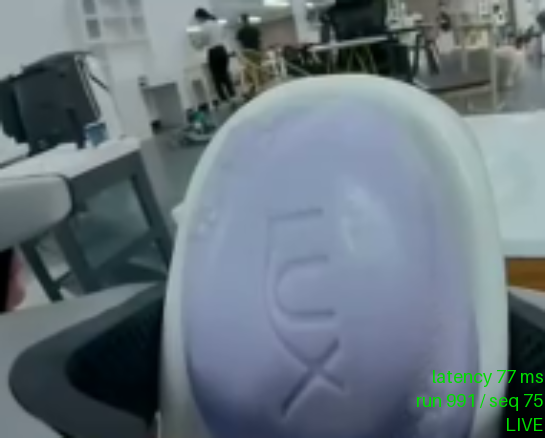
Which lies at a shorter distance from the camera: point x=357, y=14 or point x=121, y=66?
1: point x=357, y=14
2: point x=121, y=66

1: point x=357, y=14

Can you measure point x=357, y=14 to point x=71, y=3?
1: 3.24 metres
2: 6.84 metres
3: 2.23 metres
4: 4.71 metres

1: 3.24 metres

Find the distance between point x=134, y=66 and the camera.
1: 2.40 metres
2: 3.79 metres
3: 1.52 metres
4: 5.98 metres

2: 3.79 metres

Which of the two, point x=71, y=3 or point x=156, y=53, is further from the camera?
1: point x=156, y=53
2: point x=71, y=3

1: point x=156, y=53

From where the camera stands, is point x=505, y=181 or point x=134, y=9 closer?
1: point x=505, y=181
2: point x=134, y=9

1: point x=505, y=181

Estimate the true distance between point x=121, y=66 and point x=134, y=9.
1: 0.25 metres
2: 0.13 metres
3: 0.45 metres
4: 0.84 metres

4: 0.84 metres

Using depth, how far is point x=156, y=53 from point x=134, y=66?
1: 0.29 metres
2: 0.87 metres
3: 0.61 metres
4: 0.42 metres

4: 0.42 metres

